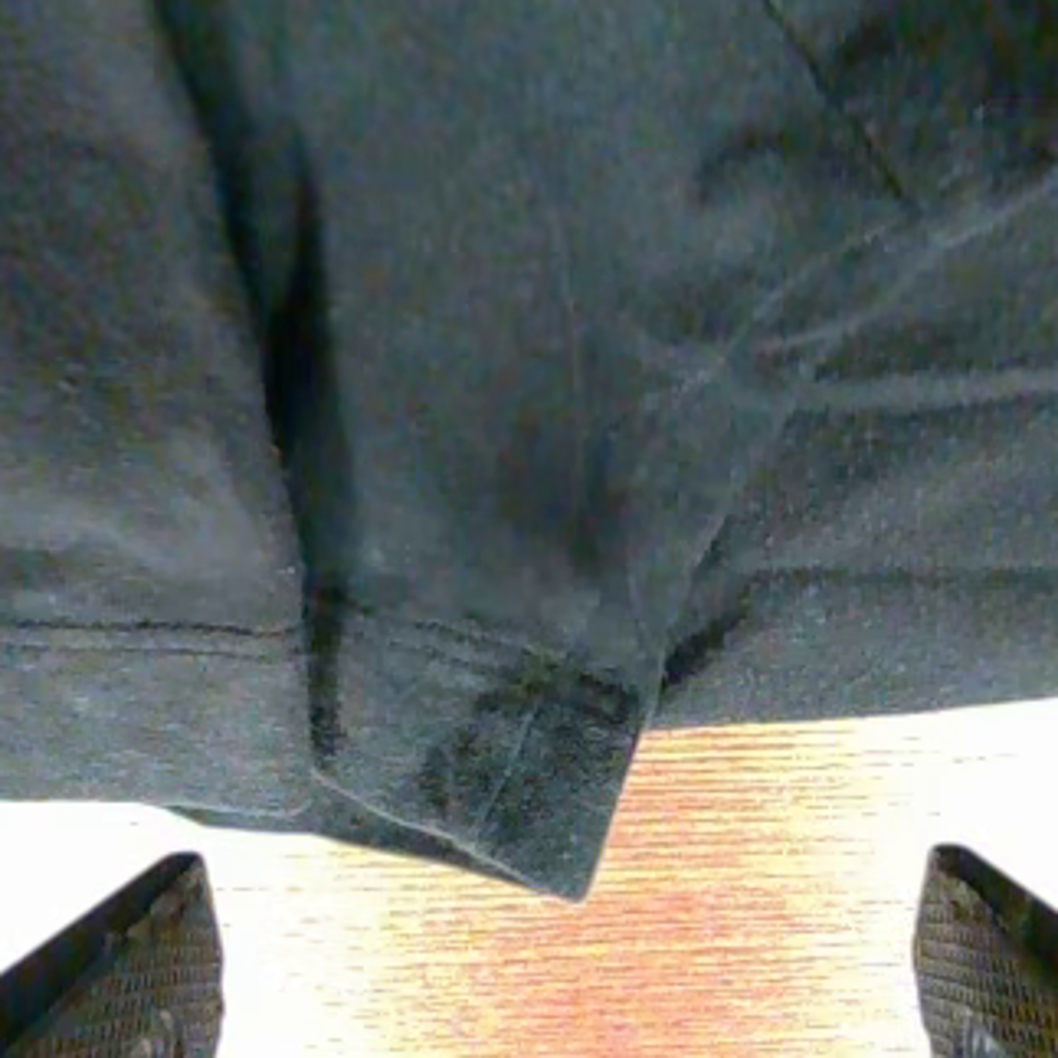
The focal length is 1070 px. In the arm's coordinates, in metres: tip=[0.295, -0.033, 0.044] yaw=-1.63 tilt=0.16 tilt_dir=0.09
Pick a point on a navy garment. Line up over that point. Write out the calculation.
Navy garment: at (306, 375)
Going straight down, the gripper lands at: (576, 729)
Error right in the picture ~ -0.032 m
Error up in the picture ~ 0.040 m
Picture right, in the arm's axes = (cos(yaw), sin(yaw)) = (cos(-1.63), sin(-1.63)) = (-0.059, -0.998)
Picture up, in the arm's axes = (-sin(yaw), cos(yaw)) = (0.998, -0.059)
Move = error right * picture right + error up * picture up = -0.032 * (-0.059, -0.998) + 0.040 * (0.998, -0.059) = (0.042, 0.030) m
Target = tip + move = (0.295, -0.033) + (0.042, 0.030) = (0.337, -0.003) m
Distance to move = sqrt(0.042**2 + 0.030**2) = 0.052 m
Already lined up (within 0.02 m)? 0.052 >= 0.02, so no
